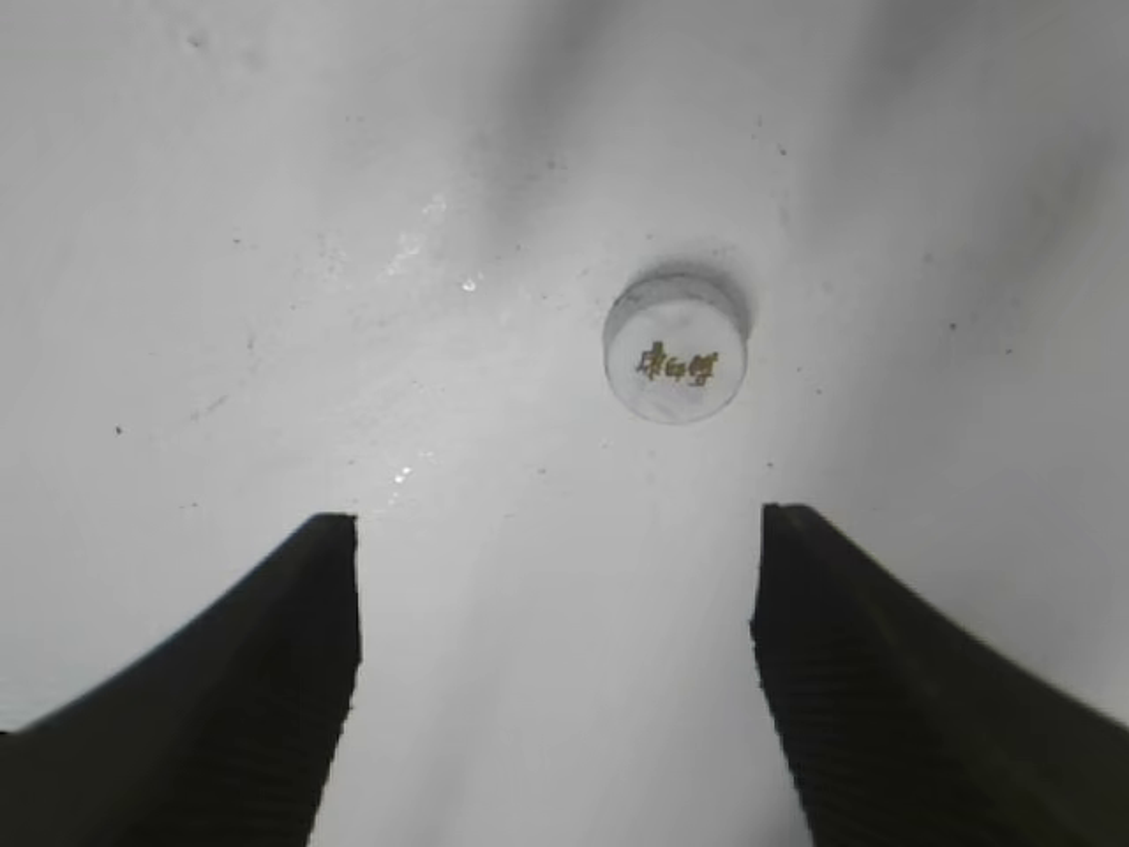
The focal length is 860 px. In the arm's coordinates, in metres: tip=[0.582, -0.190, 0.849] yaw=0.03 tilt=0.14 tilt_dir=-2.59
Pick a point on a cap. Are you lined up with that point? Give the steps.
Cap: at (676, 346)
Going straight down, the gripper lands at: (595, 349)
Offset right in the image ≈ 0.016 m
Offset up in the image ≈ 0.008 m
Image right, in the arm's axes = (cos(yaw), sin(yaw)) = (cos(0.03), sin(0.03)) = (1.000, 0.030)
Image up, in the arm's axes = (-sin(yaw), cos(yaw)) = (-0.030, 1.000)
Move = offset right · image right + offset up · image up = 0.016 · (1.000, 0.030) + 0.008 · (-0.030, 1.000) = (0.016, 0.008) m
Goal = tip + move = (0.582, -0.190) + (0.016, 0.008) = (0.598, -0.182) m
Distance to move = √(0.016² + 0.008²) = 0.018 m
Lined up (within 0.02 m)? 0.018 < 0.02, so yes
